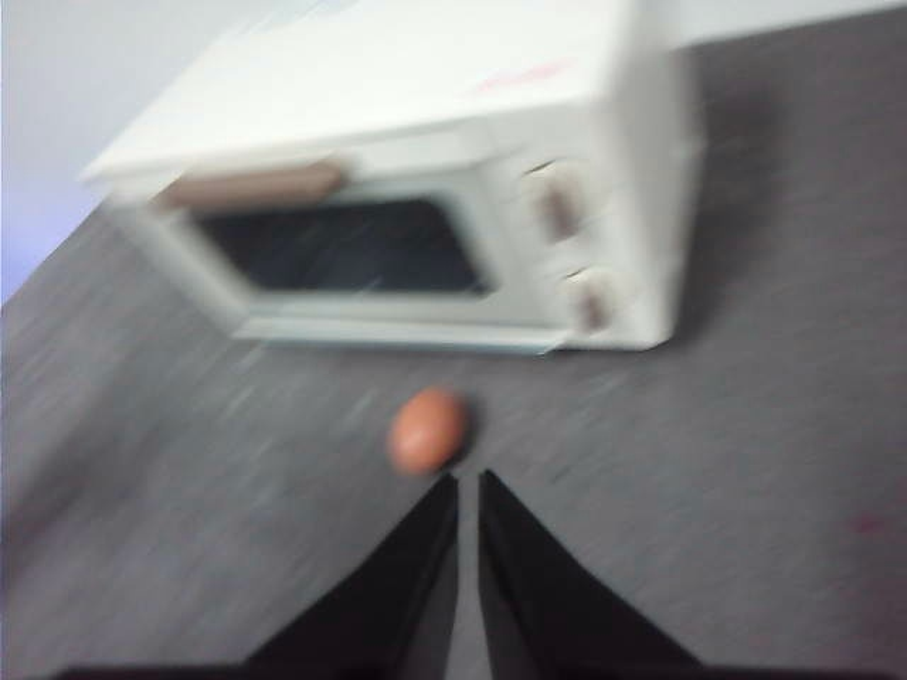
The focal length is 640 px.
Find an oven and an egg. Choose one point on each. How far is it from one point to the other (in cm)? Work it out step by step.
Oven: pixel (424, 211), depth ≈ 37.3 cm
Egg: pixel (427, 431), depth ≈ 40.0 cm
Offset in the image plane ≈ 13.3 cm
Depth offset = 40.0 − 37.3 = 2.7 cm
Total distance = √(offset in the image plane² + depth offset²) = √(13.3² + 2.7²) = 13.6 cm
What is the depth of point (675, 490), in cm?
36.0
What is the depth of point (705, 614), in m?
0.315
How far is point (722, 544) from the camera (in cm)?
33.3
